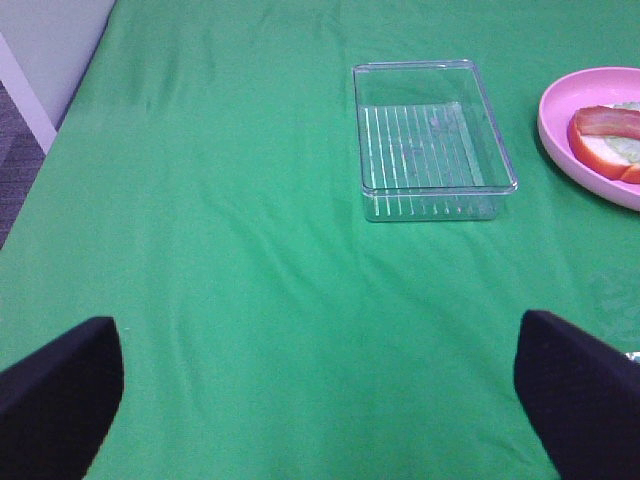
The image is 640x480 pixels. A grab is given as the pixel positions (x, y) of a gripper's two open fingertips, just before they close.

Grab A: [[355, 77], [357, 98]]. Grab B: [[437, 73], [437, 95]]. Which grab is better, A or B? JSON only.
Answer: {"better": "B", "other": "off_balance"}

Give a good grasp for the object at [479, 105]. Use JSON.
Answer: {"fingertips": [[457, 138], [507, 131]]}

